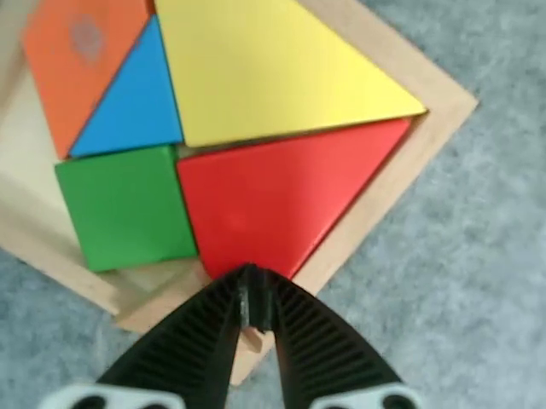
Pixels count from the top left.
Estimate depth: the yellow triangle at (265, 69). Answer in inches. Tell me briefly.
Roughly 4 inches from the viewpoint.
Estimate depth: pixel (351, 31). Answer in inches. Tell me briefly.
Roughly 4 inches from the viewpoint.
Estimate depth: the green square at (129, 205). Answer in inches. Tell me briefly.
Roughly 5 inches from the viewpoint.
